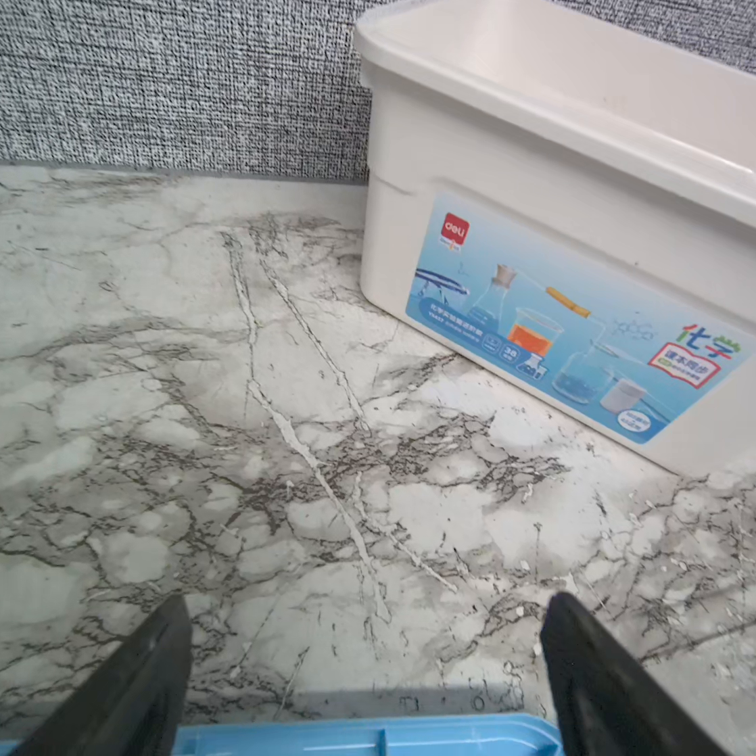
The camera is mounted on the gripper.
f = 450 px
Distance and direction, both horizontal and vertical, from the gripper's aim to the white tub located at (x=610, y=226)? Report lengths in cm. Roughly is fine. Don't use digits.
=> right twelve centimetres, up four centimetres
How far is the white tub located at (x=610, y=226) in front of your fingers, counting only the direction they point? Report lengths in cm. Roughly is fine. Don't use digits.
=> seventeen centimetres
